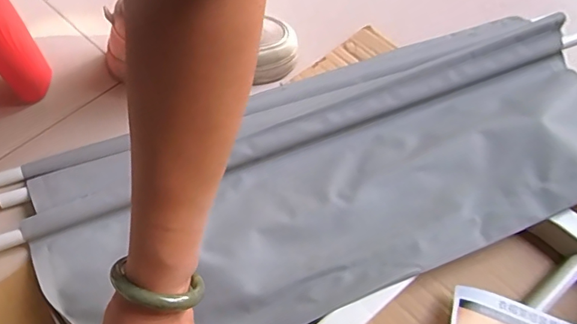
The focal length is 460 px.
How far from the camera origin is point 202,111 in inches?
10.08

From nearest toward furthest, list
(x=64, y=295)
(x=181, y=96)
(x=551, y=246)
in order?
1. (x=181, y=96)
2. (x=64, y=295)
3. (x=551, y=246)

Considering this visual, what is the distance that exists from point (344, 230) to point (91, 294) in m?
0.262

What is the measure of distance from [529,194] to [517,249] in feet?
0.202

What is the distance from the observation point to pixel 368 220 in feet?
1.636

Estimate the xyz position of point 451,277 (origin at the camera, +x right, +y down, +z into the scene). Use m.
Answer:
(0.160, 0.119, 0.509)

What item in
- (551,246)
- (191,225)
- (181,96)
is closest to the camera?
(181,96)

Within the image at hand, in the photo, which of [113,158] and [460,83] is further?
[460,83]

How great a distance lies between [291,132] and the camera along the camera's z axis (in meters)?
0.547

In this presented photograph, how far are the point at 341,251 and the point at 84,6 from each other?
0.573 m

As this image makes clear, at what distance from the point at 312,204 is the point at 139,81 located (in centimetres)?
28.5

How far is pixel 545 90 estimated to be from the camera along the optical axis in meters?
0.657

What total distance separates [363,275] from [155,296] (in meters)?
0.231

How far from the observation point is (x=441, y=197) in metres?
0.527

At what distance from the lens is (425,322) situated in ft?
1.590

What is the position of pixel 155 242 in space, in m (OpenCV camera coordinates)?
(-0.085, 0.052, 0.285)

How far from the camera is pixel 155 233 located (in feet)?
0.927

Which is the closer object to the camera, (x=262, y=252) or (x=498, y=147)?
(x=262, y=252)

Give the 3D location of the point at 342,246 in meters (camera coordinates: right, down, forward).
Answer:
(0.051, 0.085, 0.480)

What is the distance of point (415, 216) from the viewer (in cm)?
50.5

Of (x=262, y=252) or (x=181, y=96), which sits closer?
(x=181, y=96)

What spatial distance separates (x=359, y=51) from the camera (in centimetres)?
68.5

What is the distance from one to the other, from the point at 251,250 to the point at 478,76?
0.367 metres
